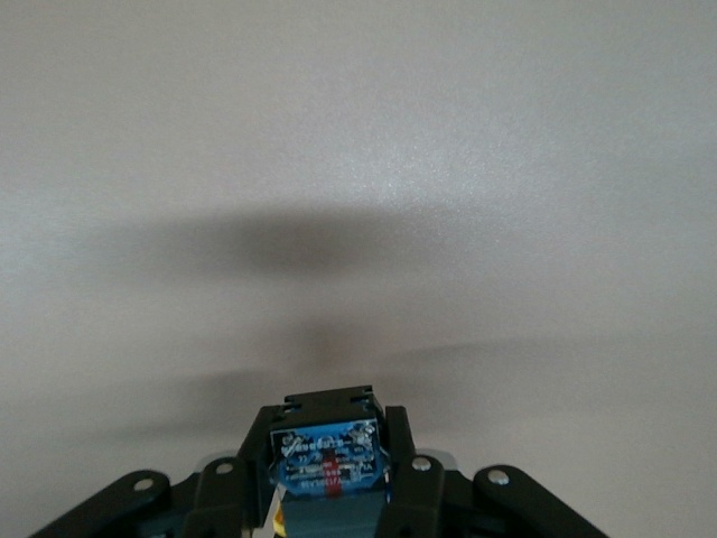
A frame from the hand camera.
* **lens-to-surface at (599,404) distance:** 205mm
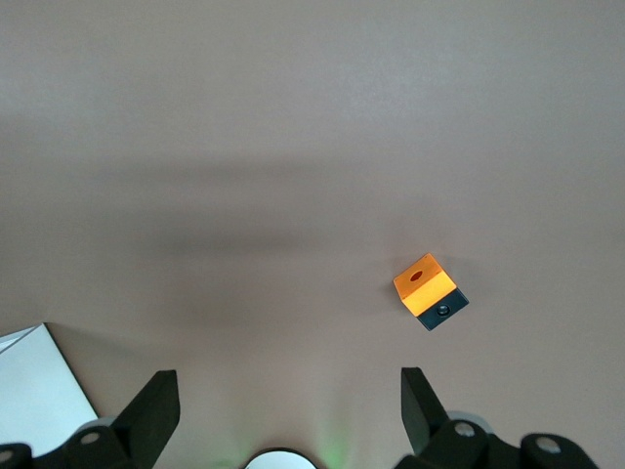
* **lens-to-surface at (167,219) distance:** 581mm
